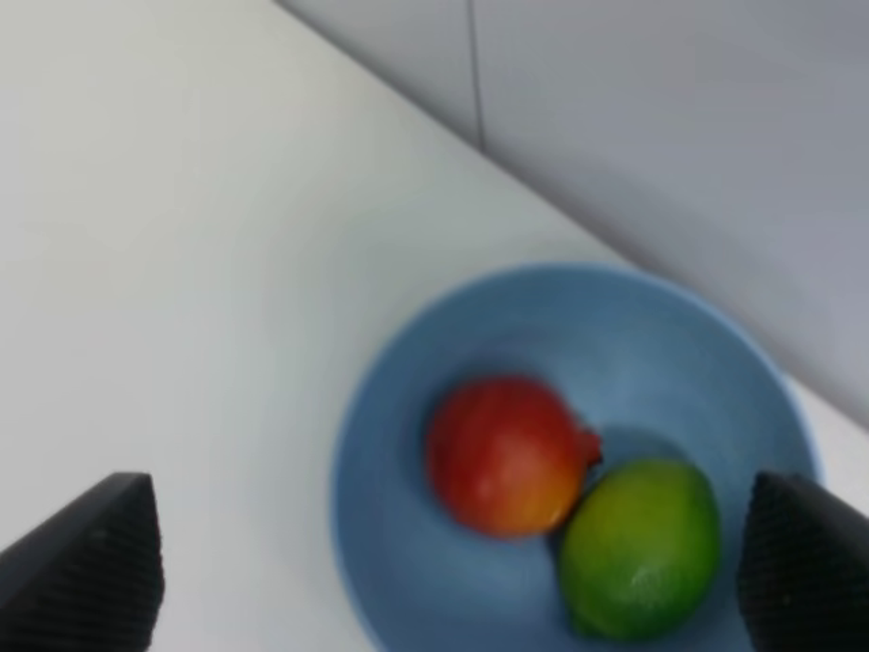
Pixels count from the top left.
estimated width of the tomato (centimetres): 8.0
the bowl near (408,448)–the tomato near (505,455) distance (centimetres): 6.3
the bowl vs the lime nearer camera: lime
